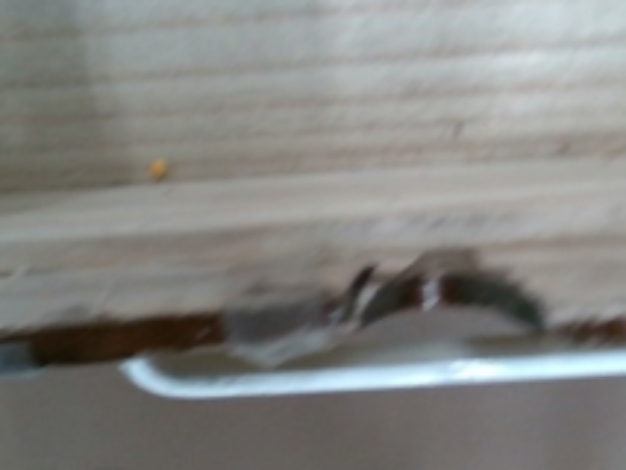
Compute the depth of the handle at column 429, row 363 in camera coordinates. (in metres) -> approx. 0.197 metres
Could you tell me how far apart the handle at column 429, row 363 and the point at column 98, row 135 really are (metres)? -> approx. 0.120 metres
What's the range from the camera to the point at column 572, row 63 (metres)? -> approx. 0.189 metres
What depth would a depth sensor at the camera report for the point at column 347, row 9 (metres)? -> approx. 0.188 metres
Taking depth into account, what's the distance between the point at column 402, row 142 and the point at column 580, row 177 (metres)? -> approx. 0.052 metres
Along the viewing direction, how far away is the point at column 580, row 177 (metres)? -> approx. 0.181 metres
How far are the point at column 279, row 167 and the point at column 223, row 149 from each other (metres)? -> approx. 0.018 metres
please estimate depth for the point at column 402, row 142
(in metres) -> approx. 0.198 metres
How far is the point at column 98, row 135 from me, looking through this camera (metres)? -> approx. 0.202 metres
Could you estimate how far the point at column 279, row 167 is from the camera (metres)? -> approx. 0.202 metres
